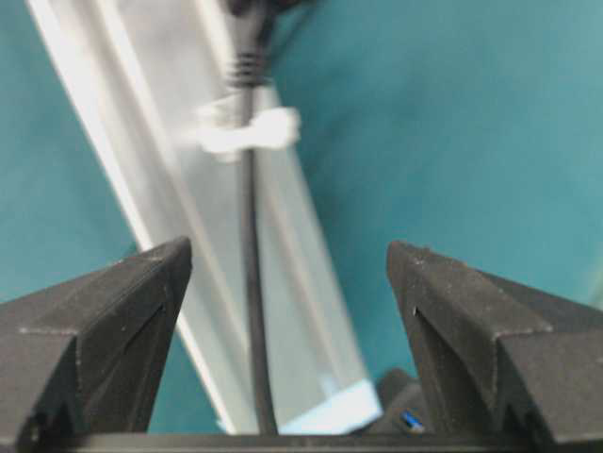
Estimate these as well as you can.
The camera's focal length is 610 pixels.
Quick one: depth of the surface at (384, 185)? Give it in cm.
27.4 centimeters.
Estimate the distance that separates the surface at (511, 214) and the surface at (384, 185). Give it in cm.
7.6 centimeters.
For this image, determine the depth of the surface at (287, 214). Give it in cm.
22.1 centimeters.
What's the camera-distance offset of the surface at (34, 243) beyond the surface at (443, 404)? Give it in cm.
10.1 centimeters.
Tell me the distance from the viewpoint to the surface at (487, 90). Give it in cm.
28.5 centimeters.
